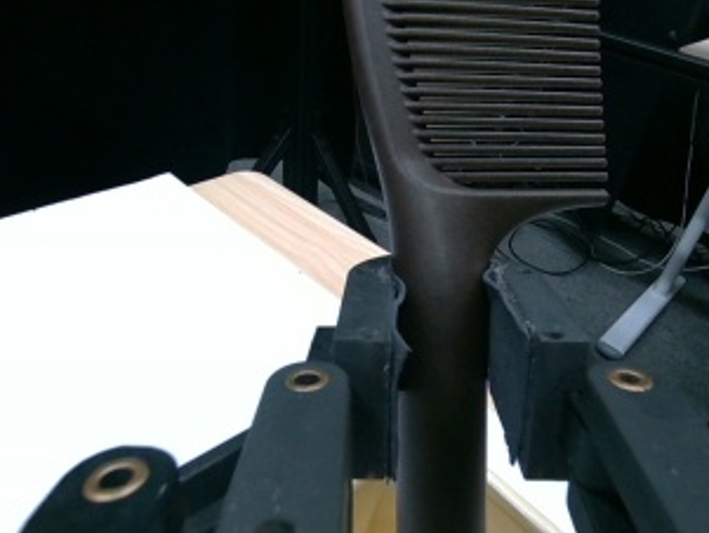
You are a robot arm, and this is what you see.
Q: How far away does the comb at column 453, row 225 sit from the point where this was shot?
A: 3.2 in
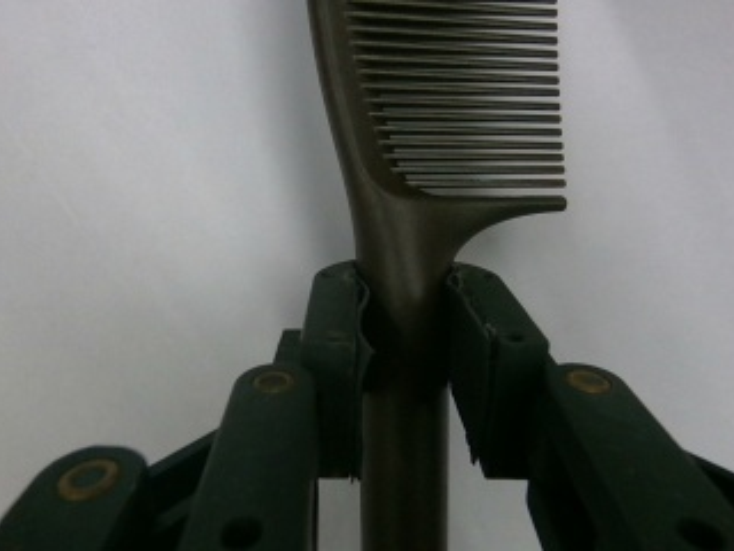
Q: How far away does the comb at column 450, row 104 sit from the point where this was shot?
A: 3.3 in
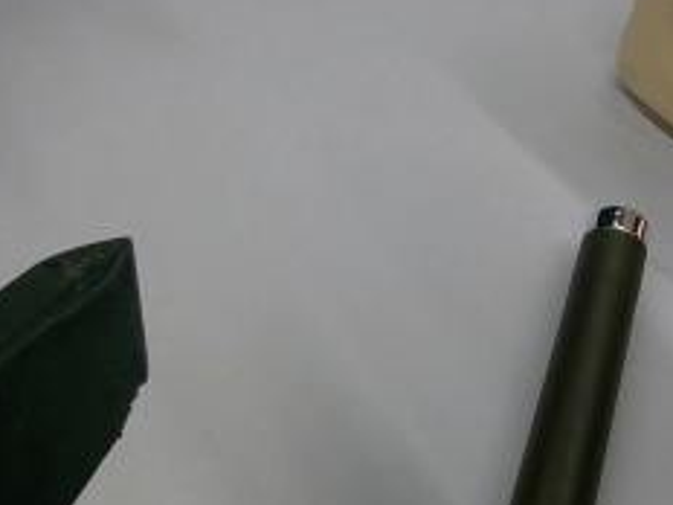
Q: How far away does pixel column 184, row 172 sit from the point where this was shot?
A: 9.2 in
